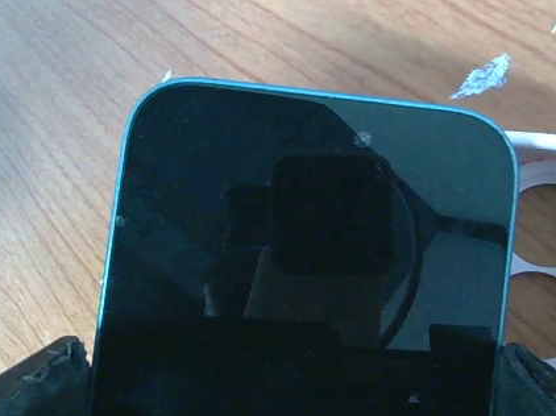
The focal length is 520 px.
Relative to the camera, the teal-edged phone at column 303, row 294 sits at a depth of 8.9cm.
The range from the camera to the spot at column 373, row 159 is 8.9cm.
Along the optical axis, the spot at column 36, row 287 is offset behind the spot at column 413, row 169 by 8.8cm.
